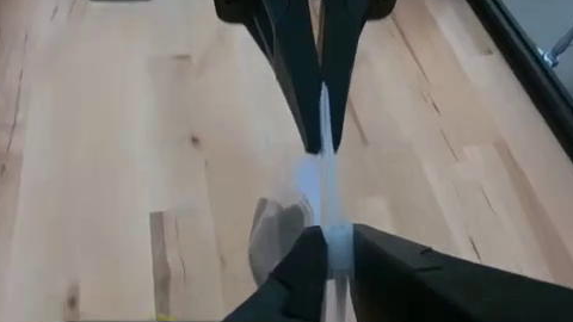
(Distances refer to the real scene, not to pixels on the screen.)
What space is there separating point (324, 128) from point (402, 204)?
0.21 meters

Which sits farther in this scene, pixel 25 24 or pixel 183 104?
pixel 25 24

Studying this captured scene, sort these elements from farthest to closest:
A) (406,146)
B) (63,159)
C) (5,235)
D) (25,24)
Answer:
(25,24), (406,146), (63,159), (5,235)

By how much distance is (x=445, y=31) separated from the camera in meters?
0.41

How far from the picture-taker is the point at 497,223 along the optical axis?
0.30 meters

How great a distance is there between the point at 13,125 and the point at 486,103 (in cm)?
40.9

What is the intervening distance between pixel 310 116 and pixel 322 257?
0.04 meters

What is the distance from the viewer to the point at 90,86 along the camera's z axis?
33.4 centimetres

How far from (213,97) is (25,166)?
0.499 ft

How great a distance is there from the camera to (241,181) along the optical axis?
29.7 cm

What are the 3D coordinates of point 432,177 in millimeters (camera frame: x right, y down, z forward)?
(120, 13, 314)

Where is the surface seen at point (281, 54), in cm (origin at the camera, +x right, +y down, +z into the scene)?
(-0.1, -3.1, 11.4)

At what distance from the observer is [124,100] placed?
1.080ft

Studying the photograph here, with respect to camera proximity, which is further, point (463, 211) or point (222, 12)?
point (463, 211)

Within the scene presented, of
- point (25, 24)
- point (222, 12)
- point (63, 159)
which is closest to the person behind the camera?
point (222, 12)

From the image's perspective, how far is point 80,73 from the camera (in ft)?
1.12

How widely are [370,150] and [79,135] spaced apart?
0.23 meters

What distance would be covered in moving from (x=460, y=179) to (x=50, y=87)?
13.85 inches

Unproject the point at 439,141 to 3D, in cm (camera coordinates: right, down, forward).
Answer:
(13.4, -1.7, 33.4)

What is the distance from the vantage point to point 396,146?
1.073ft

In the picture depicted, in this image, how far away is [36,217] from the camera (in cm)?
27.0

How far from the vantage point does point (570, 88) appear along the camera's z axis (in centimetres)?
143.5
